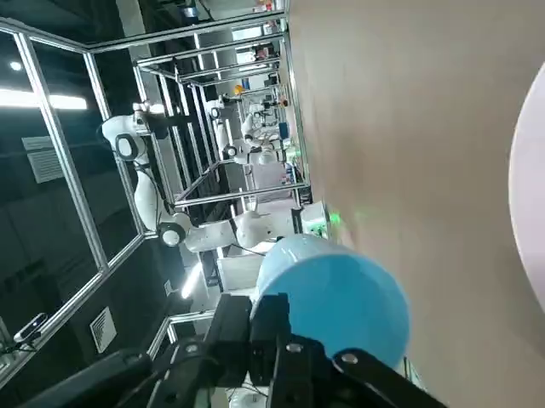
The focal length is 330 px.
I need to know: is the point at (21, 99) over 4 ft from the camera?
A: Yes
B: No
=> A
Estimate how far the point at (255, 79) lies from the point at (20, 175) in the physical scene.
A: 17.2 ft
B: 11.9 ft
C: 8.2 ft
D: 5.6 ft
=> B
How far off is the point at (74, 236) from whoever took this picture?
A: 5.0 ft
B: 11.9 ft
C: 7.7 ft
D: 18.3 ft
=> B
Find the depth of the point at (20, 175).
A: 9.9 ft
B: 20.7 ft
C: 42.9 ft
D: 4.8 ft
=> A
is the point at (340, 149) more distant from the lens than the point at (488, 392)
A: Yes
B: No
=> A
